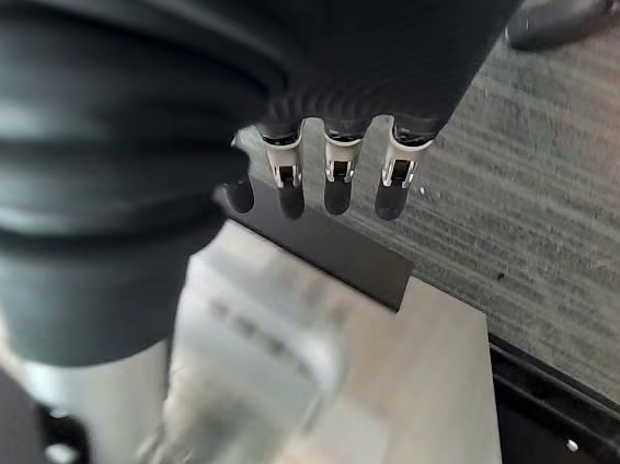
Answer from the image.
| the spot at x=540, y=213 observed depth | 573 mm |
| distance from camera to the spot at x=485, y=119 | 558 mm |
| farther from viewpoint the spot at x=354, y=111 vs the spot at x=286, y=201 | the spot at x=286, y=201 |
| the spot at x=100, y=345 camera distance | 63 mm |
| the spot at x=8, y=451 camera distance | 167 mm |
